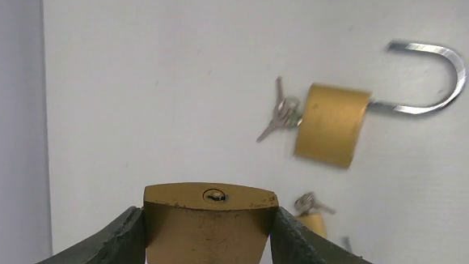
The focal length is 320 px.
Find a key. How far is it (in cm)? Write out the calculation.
Position in the image: (286, 115)
Edge pixels: (273, 111), (301, 120)
Apparent span = √((301 - 273)² + (120 - 111)²) = 29 px
Physical span ≈ 3.0 cm
Distance from the camera = focal length · physical span / apparent span = 320 · 3.0 / 29 = 33.1 cm
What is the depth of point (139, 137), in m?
0.411
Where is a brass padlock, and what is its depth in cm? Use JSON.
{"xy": [329, 123], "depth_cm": 27.5}
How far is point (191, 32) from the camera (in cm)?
35.7
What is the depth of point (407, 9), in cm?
25.2
